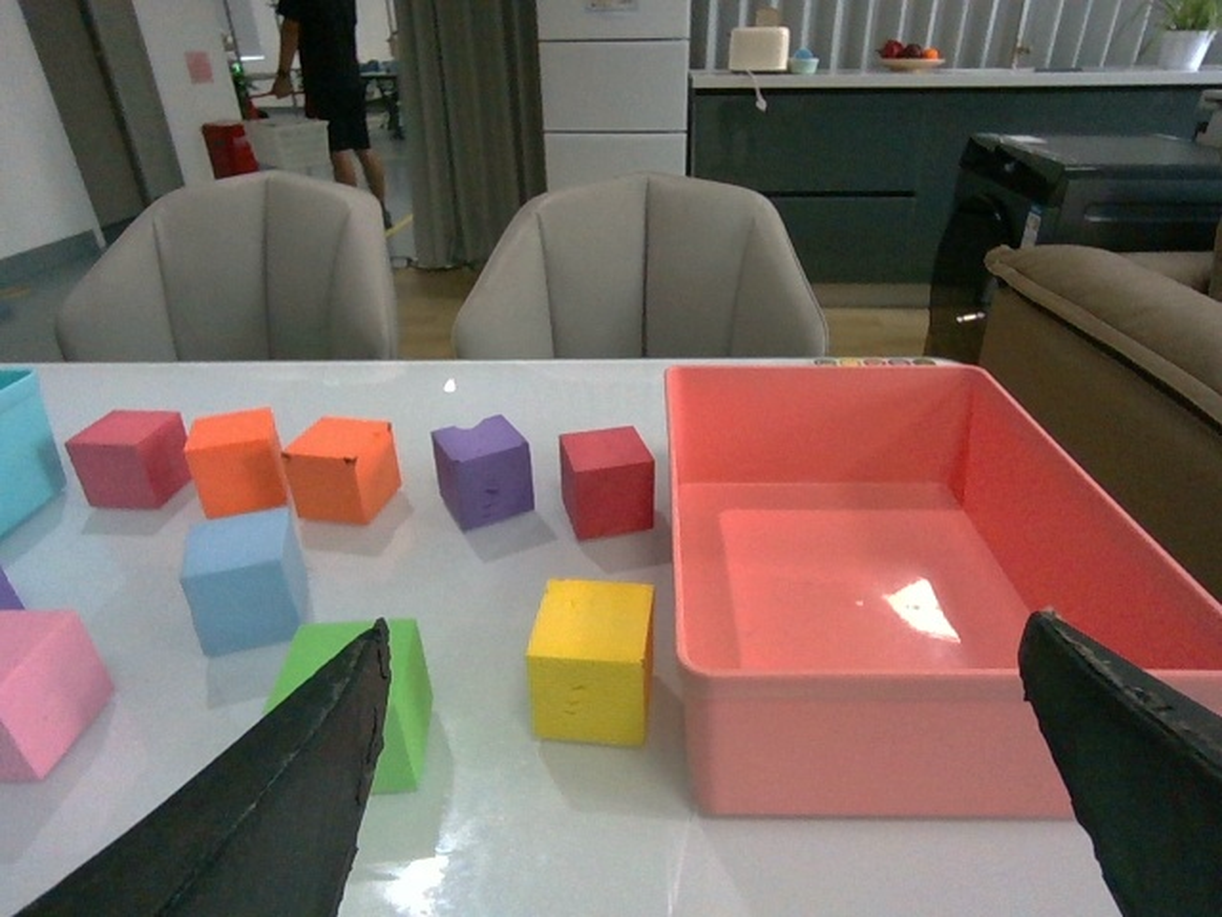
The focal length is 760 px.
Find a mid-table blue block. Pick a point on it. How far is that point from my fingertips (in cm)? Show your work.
Where the fingertips would meet: pixel (671, 638), depth ≈ 10.0 cm
Mid-table blue block: pixel (243, 564), depth ≈ 44.3 cm
Ahead = object depth - fingertip depth = 44.3 - 10.0 = 34.3 cm
Right of the fingertips ≈ -22.4 cm
Down from the fingertips ≈ 3.4 cm
Distance = √(ahead² + right² + down²) = √(34.3² + (-22.4)² + 3.4²) = 41.1 cm
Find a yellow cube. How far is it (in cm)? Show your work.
Pixel: (592, 639)
Edges: (588, 739), (591, 581)
Apparent size = √((591 - 588)² + (739 - 581)²) = 158 px
Actual size ≈ 8.3 cm
Distance from the camera = focal length · actual size / apparent size = 760 · 8.3 / 158 = 39.9 cm
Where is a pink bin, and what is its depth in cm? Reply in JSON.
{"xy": [881, 520], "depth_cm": 58.1}
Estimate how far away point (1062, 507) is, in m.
0.46
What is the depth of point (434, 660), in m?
0.46
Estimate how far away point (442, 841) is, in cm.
35.9
